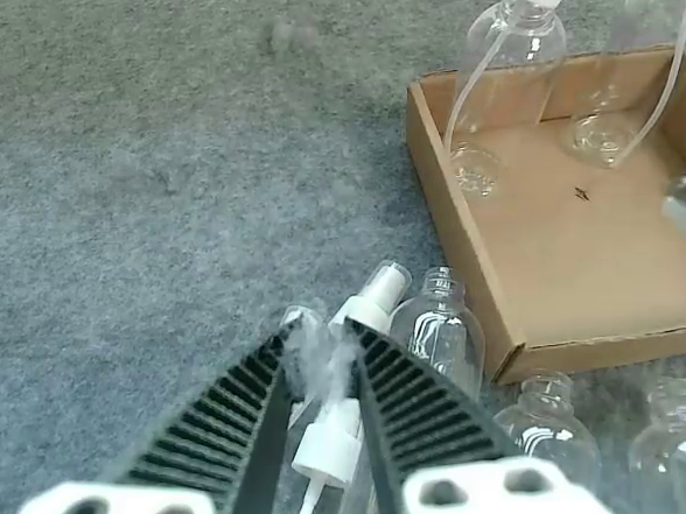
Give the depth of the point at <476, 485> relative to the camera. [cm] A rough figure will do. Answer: 8 cm
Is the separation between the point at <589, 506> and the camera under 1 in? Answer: nope
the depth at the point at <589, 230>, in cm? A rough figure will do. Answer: 27 cm
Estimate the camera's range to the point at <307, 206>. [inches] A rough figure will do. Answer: 11 in
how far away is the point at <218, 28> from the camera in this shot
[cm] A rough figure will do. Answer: 36 cm
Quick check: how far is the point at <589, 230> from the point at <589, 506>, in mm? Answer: 220 mm
